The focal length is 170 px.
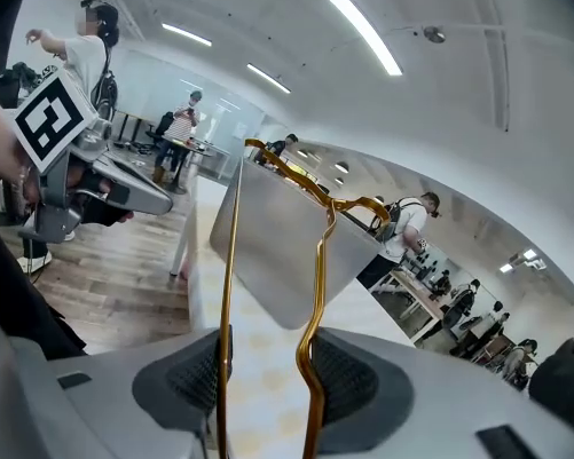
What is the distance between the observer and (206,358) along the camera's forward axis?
0.07m

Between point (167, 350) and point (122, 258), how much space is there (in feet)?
4.98

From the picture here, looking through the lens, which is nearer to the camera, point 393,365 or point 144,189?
point 393,365

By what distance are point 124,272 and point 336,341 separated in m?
1.45

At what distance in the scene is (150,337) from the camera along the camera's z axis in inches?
27.71

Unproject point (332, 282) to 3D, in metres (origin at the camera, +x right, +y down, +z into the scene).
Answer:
(0.091, 0.102, 0.327)

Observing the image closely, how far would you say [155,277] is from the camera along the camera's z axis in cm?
107.2

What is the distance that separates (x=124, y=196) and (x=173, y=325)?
111.9 centimetres

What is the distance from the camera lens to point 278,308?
15.40 inches

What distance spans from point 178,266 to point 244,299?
108.1cm

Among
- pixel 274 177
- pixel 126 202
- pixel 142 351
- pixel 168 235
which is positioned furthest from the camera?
pixel 168 235

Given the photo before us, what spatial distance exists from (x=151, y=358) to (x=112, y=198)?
0.17 metres

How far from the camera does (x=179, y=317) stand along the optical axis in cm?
94.3

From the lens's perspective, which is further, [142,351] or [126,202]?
[126,202]

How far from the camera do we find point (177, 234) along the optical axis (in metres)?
1.75

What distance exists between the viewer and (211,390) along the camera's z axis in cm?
7.0

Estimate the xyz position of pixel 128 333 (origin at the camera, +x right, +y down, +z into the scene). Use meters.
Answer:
(-0.858, 0.568, 0.627)

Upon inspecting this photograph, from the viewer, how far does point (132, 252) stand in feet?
3.59

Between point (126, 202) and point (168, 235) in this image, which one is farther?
point (168, 235)

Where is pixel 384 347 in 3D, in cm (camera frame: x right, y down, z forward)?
(4.6, 5.3, 6.5)

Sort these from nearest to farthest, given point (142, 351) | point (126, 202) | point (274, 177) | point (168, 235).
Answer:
point (142, 351) < point (126, 202) < point (274, 177) < point (168, 235)

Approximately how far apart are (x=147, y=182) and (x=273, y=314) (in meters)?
0.38

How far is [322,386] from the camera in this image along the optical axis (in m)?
0.08
